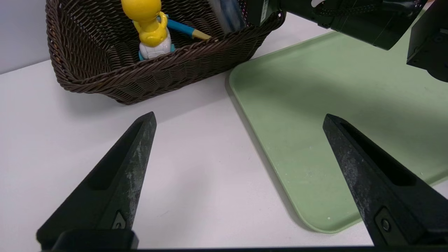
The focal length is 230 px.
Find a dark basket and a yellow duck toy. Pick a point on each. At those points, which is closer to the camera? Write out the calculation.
Dark basket: at (93, 41), depth ≈ 36.9 cm
Yellow duck toy: at (142, 9), depth ≈ 29.2 cm
Comparison: 29.2 < 36.9
Answer: yellow duck toy
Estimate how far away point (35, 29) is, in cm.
37.0
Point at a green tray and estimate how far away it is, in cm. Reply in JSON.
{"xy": [333, 75], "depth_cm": 35.6}
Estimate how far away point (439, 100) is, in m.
0.323
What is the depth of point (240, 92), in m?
0.351
